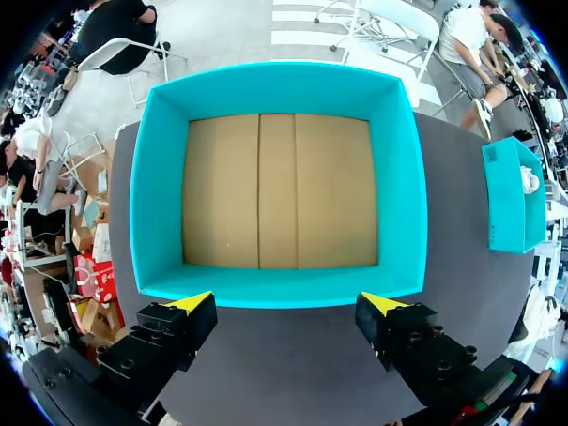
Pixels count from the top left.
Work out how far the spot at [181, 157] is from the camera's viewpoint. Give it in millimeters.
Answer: 329mm
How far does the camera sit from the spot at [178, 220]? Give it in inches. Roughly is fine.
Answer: 13in
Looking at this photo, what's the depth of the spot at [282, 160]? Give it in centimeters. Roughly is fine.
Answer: 34cm
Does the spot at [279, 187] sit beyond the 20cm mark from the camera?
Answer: yes
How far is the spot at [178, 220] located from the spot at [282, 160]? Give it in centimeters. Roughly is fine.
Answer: 21cm
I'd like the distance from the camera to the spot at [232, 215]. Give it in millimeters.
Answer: 334mm
